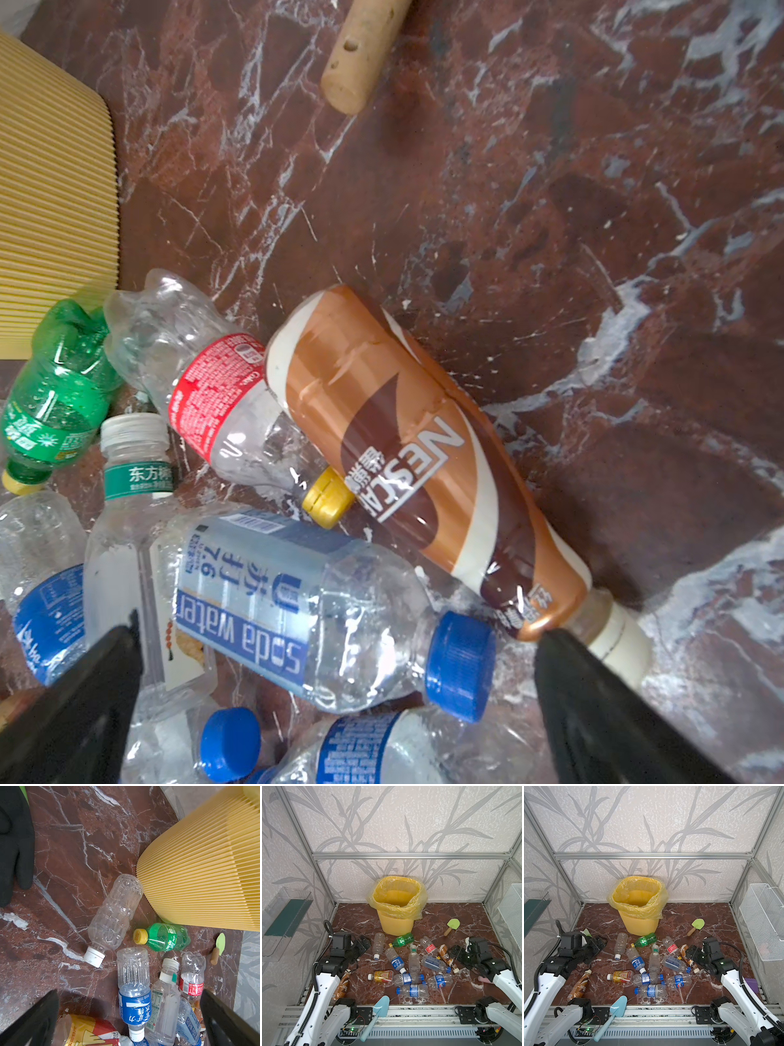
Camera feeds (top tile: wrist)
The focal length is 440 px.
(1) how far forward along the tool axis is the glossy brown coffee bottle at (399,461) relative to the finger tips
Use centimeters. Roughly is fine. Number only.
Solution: 6
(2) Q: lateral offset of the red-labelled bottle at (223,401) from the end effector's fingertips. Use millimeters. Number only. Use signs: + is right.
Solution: -48
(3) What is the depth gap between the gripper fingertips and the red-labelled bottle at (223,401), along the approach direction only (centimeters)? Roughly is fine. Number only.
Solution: 12
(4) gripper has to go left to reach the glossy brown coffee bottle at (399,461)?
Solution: Nope
